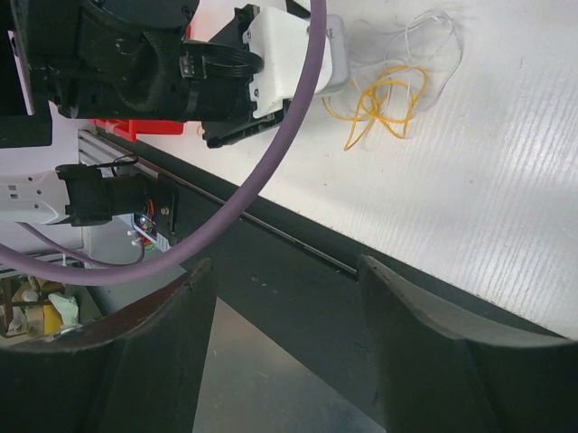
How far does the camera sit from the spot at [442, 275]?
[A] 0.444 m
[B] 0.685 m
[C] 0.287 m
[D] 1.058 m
C
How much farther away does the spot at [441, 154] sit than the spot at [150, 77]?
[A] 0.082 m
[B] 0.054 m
A
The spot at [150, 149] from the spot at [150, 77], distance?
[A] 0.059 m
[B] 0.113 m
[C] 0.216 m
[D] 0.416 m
D
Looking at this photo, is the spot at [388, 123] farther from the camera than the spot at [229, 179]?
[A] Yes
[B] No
B
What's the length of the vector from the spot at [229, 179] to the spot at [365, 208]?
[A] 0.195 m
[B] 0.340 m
A
